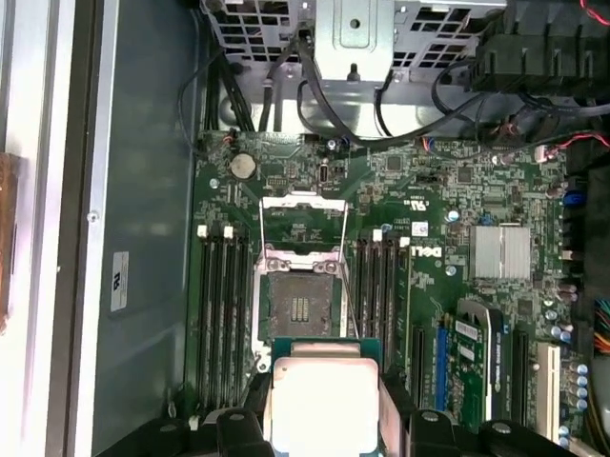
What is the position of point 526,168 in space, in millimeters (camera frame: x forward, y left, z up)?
(309, -184, 54)

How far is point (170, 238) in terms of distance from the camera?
0.877 ft

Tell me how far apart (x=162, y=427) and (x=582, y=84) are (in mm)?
307

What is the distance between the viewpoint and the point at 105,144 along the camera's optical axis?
15.9 cm

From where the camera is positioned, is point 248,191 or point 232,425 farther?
point 248,191

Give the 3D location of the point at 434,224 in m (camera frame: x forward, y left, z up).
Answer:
(0.308, -0.106, 0.008)

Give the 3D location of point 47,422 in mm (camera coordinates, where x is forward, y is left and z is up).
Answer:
(153, 105, -77)

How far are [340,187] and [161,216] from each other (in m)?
0.14

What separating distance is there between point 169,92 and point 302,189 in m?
0.12

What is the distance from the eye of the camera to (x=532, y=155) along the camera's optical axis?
0.31 meters

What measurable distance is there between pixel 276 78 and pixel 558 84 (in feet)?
0.69

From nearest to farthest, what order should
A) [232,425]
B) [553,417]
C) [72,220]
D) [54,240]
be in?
[232,425] < [72,220] < [553,417] < [54,240]

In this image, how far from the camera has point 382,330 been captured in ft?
0.99

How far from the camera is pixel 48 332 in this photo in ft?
1.07

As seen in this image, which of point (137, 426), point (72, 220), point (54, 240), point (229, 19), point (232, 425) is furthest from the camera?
point (54, 240)

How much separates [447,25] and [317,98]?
0.10m

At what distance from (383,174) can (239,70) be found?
15.6 centimetres

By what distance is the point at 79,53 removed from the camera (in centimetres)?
15.9

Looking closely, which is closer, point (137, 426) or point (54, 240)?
point (137, 426)

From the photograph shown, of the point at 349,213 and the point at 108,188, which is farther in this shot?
the point at 349,213

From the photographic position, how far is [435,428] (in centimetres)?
10.2

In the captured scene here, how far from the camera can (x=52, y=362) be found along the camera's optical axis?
154 millimetres

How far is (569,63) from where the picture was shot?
0.780 ft
